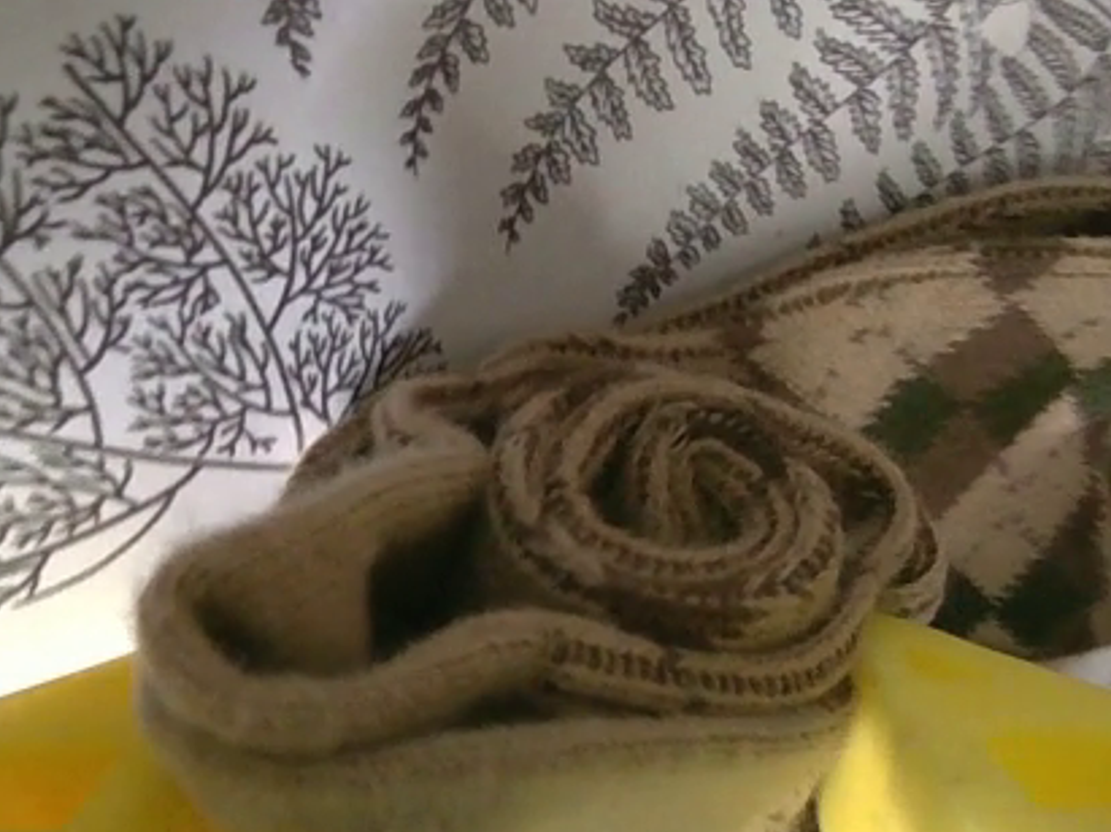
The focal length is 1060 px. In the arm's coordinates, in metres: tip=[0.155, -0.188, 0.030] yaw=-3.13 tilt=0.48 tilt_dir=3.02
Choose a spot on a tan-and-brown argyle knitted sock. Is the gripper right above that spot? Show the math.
Tan-and-brown argyle knitted sock: pixel (512, 676)
Spot straight below the gripper: (545, 670)
Error right in the image ≈ -0.011 m
Error up in the image ≈ 0.021 m
Image right, in the arm's axes = (cos(yaw), sin(yaw)) = (cos(-3.13), sin(-3.13)) = (-1.000, -0.012)
Image up, in the arm's axes = (-sin(yaw), cos(yaw)) = (0.012, -1.000)
Move = error right × image right + error up × image up = -0.011 × (-1.000, -0.012) + 0.021 × (0.012, -1.000) = (0.011, -0.021) m
Goal = tip + move = (0.155, -0.188) + (0.011, -0.021) = (0.166, -0.209) m
Distance to move = √(0.011² + (-0.021)²) = 0.024 m
Lined up (within 0.02 m)? 0.024 ≥ 0.02, so no
